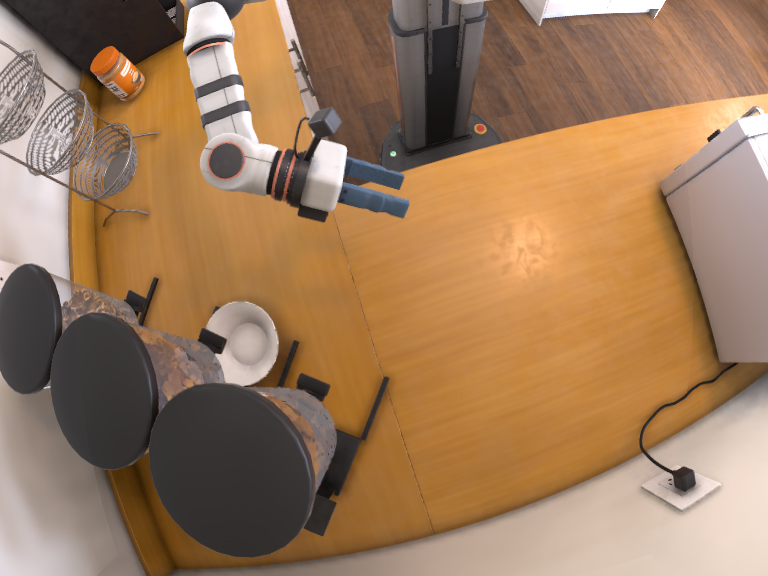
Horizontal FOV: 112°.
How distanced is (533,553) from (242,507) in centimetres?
41.5

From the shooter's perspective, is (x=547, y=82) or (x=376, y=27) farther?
(x=376, y=27)

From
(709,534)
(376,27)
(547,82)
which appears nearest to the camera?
(709,534)

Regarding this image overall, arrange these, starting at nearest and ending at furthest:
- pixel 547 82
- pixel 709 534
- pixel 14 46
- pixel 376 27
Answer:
pixel 709 534
pixel 14 46
pixel 547 82
pixel 376 27

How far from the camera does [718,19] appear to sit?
1693mm

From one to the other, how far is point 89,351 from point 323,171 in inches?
13.00

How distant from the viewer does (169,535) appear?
0.66 metres

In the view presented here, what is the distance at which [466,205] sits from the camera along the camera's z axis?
2.320ft

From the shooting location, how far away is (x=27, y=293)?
35.7cm

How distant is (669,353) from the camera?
0.62 metres

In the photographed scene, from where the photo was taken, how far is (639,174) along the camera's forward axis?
2.245ft

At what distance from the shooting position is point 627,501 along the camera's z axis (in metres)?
0.47

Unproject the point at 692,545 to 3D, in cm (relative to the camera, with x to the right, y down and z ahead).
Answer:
(36.4, 30.3, 29.1)

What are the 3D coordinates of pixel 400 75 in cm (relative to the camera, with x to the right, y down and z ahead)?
(4.7, -60.0, 100.2)

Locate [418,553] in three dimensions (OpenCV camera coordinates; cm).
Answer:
(5.9, 45.1, 56.4)

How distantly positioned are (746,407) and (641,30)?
2370 mm

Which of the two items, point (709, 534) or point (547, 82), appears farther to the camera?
point (547, 82)

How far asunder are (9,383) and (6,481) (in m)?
0.21

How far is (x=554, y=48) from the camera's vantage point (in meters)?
1.73

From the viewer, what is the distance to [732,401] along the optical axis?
577 mm

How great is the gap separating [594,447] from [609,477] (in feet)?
0.22

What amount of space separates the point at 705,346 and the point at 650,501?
376 mm

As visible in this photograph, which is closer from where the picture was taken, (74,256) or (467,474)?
(467,474)
